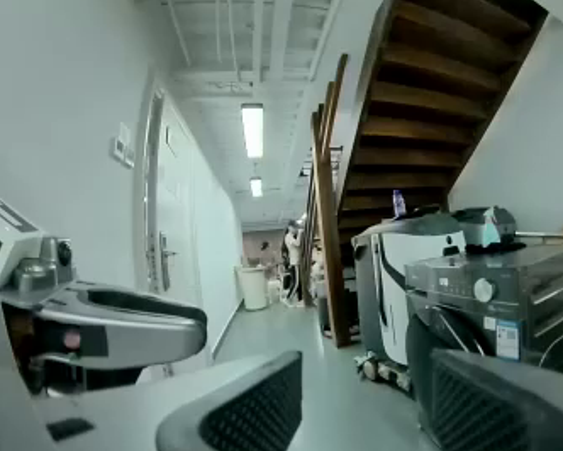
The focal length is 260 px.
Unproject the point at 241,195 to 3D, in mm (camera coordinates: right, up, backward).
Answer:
(-761, 557, -5009)

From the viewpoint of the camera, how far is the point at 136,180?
4.445 feet

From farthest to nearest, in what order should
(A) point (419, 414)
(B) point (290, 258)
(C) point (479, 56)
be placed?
1. (B) point (290, 258)
2. (C) point (479, 56)
3. (A) point (419, 414)

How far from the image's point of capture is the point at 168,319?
165 mm

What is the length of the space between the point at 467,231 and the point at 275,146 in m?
2.812

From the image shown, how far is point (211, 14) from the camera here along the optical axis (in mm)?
1445

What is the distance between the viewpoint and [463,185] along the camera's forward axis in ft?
6.568

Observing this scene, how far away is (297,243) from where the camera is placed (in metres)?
4.345

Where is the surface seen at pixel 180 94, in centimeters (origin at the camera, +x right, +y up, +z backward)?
(-89.4, 107.7, -207.9)

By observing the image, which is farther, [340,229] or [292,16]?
[340,229]

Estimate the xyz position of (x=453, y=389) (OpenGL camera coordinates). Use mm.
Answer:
(65, -69, -77)

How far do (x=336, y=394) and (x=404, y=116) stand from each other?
6.799ft

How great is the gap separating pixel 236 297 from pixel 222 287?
1.210 m

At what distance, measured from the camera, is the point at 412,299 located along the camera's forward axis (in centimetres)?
92.5

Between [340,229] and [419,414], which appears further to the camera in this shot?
[340,229]

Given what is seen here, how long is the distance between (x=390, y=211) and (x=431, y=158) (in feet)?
2.376

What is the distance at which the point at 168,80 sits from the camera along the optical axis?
173.8cm

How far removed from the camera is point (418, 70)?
1384mm

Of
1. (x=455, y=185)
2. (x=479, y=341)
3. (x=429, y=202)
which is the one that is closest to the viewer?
(x=479, y=341)

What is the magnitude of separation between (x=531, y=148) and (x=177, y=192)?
274.6 centimetres

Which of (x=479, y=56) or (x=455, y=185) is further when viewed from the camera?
(x=455, y=185)

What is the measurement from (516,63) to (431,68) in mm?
803

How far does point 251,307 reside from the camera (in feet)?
15.945
